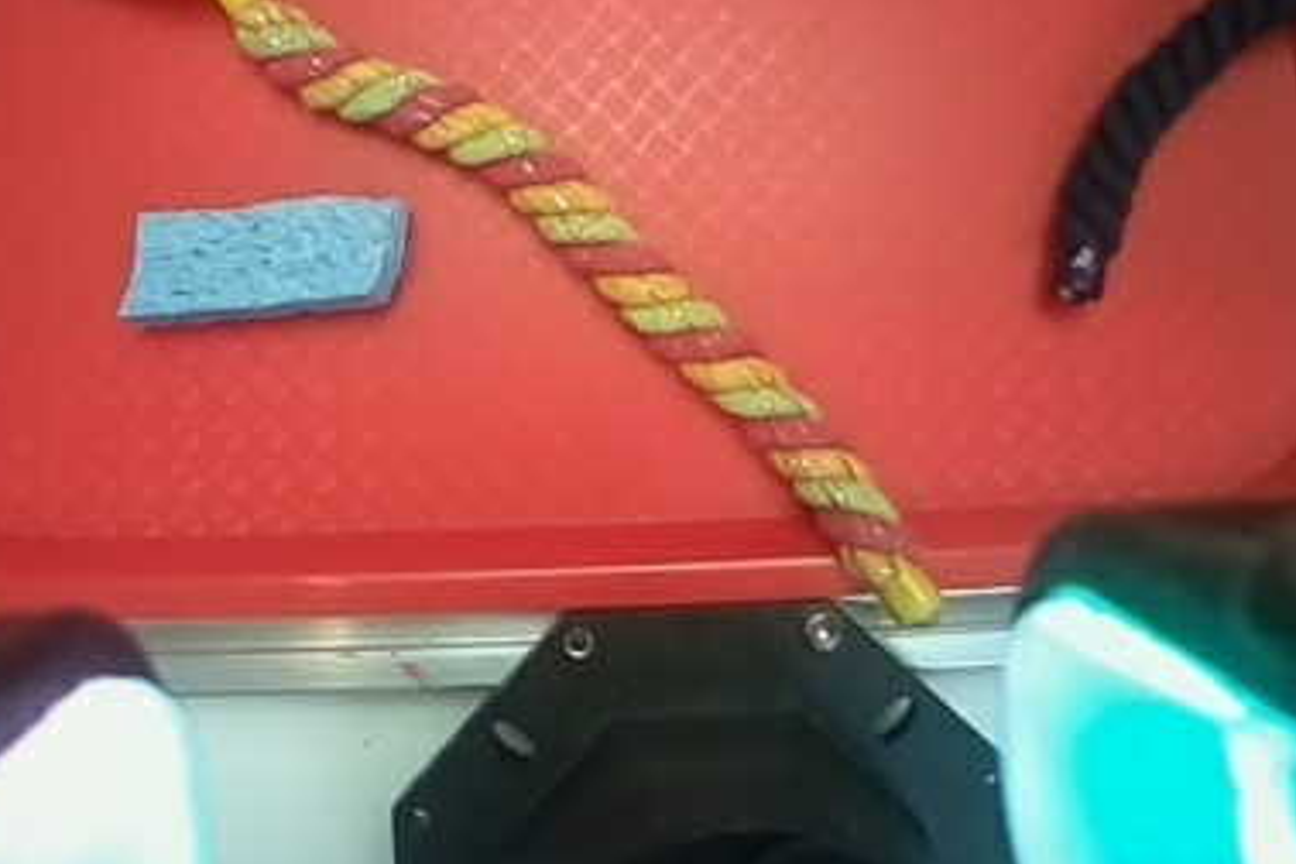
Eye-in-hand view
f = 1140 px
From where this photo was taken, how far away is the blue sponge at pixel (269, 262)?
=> 10.7 in.
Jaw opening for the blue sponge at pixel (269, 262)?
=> 1.1 in.
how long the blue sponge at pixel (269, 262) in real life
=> 2.7 in.
